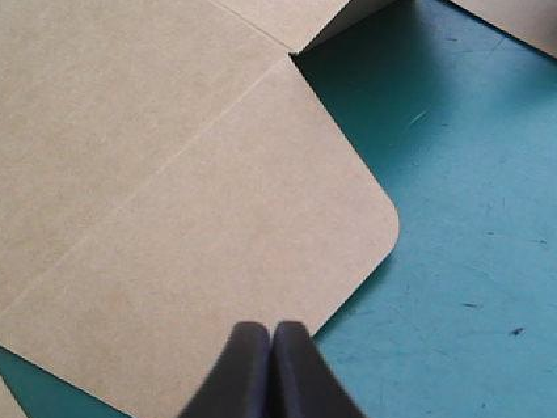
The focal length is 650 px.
**Question:** How far does the camera sit from the point at (97, 270)?
**Answer:** 26.8 centimeters

**Question:** I want to know how far the point at (488, 334) is from the point at (97, 270).
**Answer:** 15.7 centimeters

**Question:** What's the distance to the point at (57, 110) from the camera position?
**Answer:** 31.2 centimeters

**Question:** Estimate the true distance between the point at (117, 41) and the point at (57, 110).
**Answer:** 5.1 centimeters

**Question:** Is the point at (117, 41) nearer to the point the photo was taken from than the point at (488, 334)?
**Answer:** no

**Question:** How far back from the lens is the point at (471, 113)?
**Answer:** 30.5 centimeters

**Question:** Let me know the depth of the point at (325, 92).
**Answer:** 31.5 centimeters

